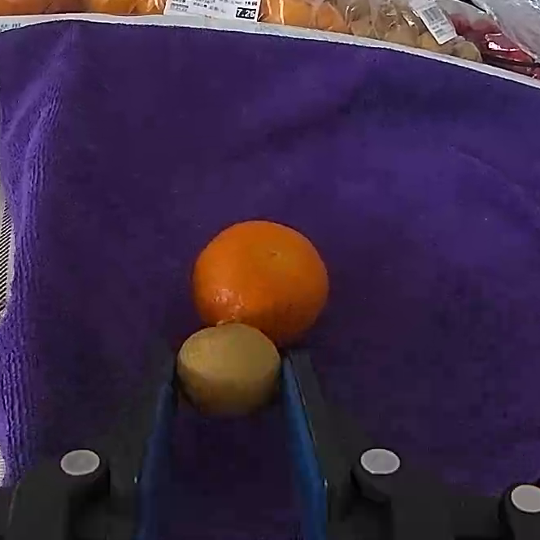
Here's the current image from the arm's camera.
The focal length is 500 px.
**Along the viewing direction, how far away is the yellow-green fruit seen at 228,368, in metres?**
about 0.109 m

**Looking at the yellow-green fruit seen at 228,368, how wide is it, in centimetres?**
about 2.4 cm

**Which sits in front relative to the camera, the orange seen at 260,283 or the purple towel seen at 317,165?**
the orange

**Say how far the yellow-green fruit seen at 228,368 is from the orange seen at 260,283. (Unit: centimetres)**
about 3.4 cm

